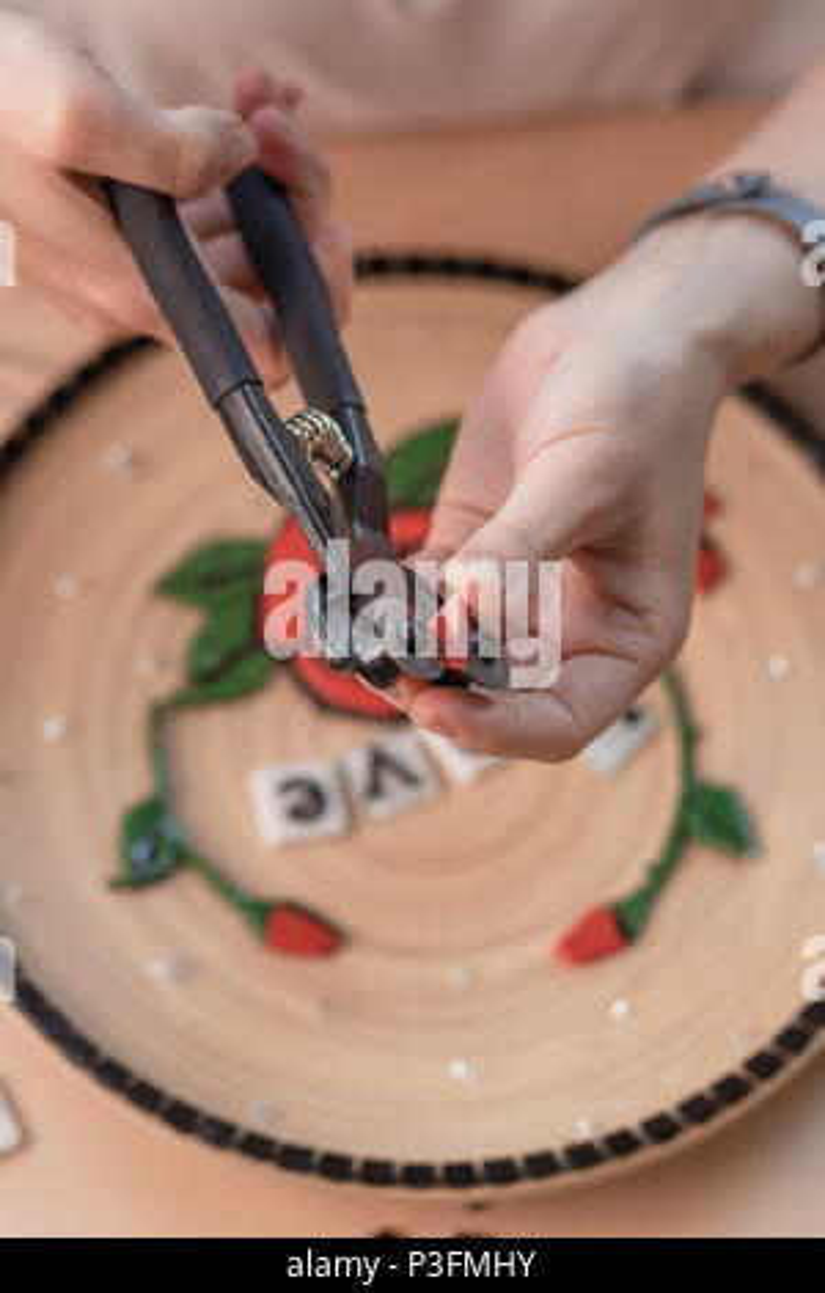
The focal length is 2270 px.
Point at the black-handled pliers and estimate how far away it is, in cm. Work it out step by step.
Pixel: (314, 438)
Edges: (133, 185), (430, 680)
Size in pixels = √((430 - 133)² + (680 - 185)²) = 577 px
True size ≈ 16.0 cm
Depth = focal length · true size / size in pixels = 2270 · 16.0 / 577 = 62.9 cm
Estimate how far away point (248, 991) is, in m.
0.714
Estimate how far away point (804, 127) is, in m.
0.801
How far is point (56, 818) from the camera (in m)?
0.749
